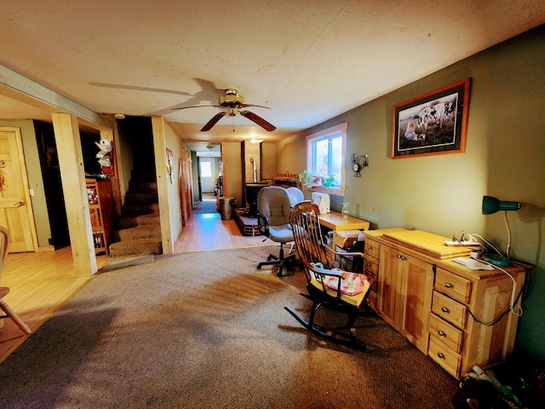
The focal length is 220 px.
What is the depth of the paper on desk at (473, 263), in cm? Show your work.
Endpoints: (453, 258), (492, 270)
Real size ≈ 27.2 cm
Apparent size = sqrt((492 - 453)^2 + (270 - 258)^2) = 41 px
Distance = focal length * real size / apparent size = 220 * 27.2 / 41 = 146.0 cm
